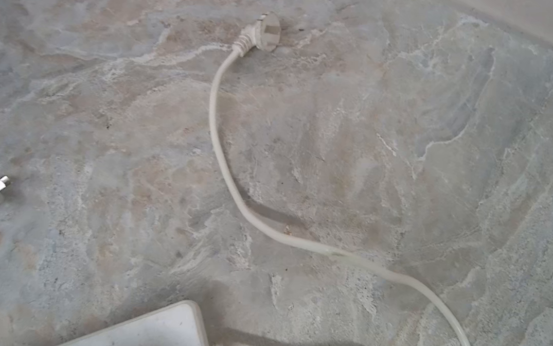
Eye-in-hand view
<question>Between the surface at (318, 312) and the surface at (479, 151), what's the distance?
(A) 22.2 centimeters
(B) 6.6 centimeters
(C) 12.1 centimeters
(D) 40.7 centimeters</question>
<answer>A</answer>
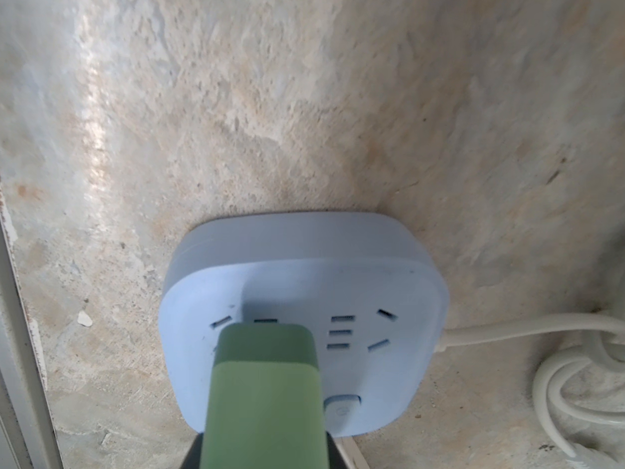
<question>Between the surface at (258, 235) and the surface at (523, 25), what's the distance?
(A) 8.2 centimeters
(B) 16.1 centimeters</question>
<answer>A</answer>
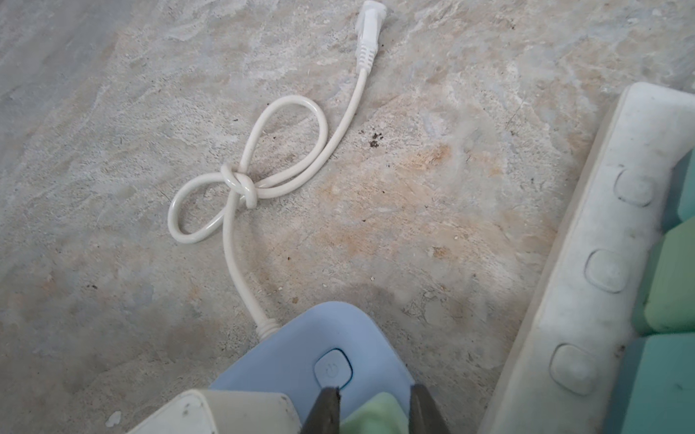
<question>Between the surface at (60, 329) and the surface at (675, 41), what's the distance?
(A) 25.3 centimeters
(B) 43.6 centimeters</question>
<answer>B</answer>
